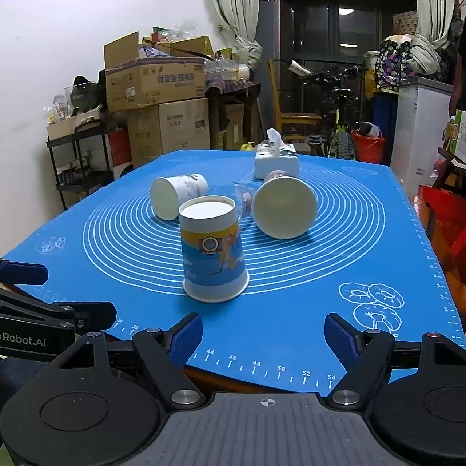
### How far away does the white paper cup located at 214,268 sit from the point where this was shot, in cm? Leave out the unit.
24.1

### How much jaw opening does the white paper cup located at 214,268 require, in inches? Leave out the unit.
2.2

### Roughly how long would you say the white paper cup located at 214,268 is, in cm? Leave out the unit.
10.2

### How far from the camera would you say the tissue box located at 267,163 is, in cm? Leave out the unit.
53.5

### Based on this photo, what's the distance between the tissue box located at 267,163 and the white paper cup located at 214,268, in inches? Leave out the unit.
14.1

